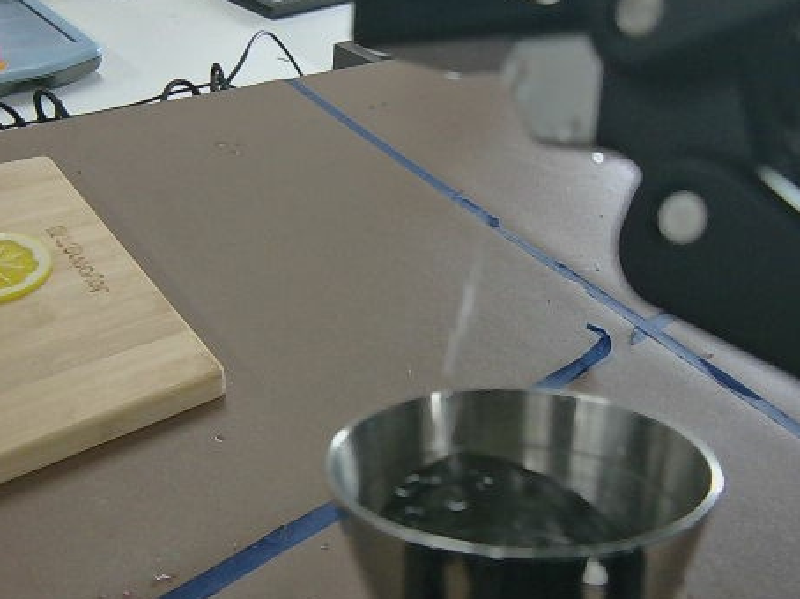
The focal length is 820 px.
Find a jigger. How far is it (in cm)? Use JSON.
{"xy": [525, 525], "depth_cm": 14.9}
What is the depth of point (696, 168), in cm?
7.7
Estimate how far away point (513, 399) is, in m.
0.164
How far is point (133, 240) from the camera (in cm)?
49.6
